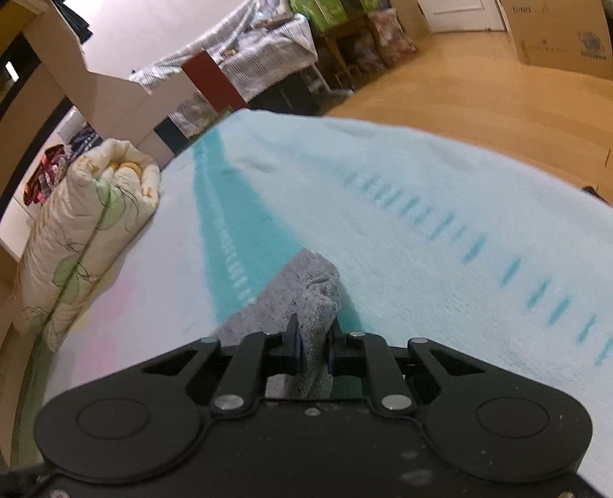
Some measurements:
How far into the scene is pixel (382, 164), counting from the camera?
about 11.0 in
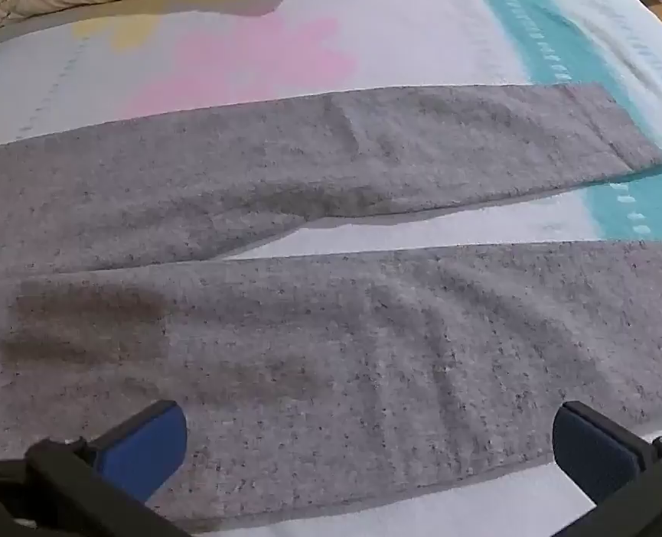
How far into the scene is pixel (596, 403), counting from the camera?
about 11.8 in
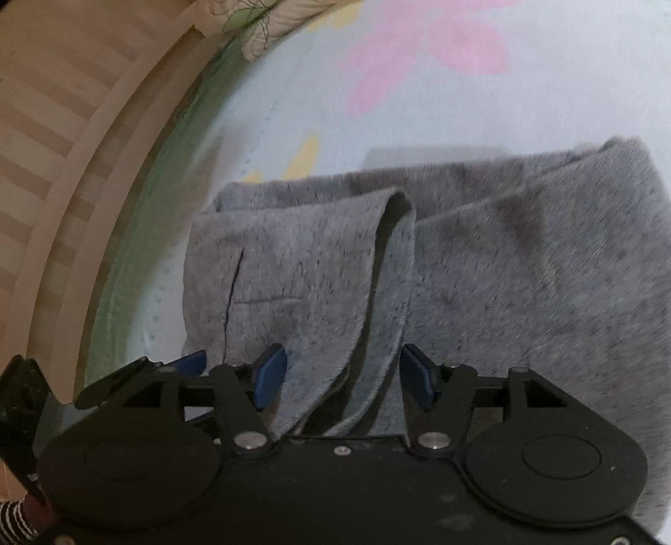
How far into the scene is pixel (344, 106), counting from the camera?
about 10.1 in
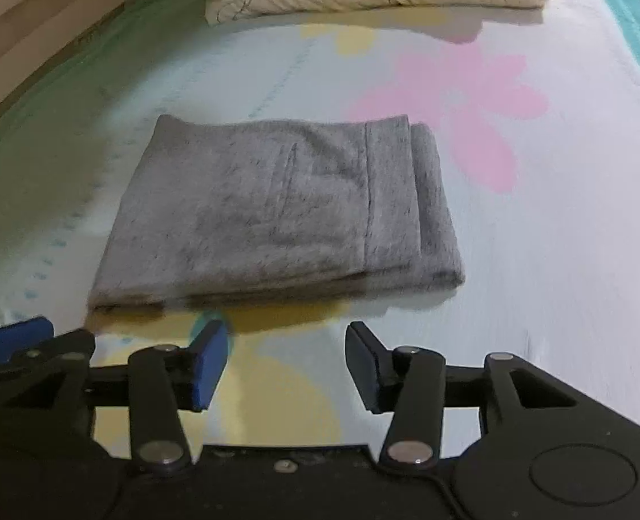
How far into the scene is pixel (135, 399), counting from the camera?
about 2.8 in
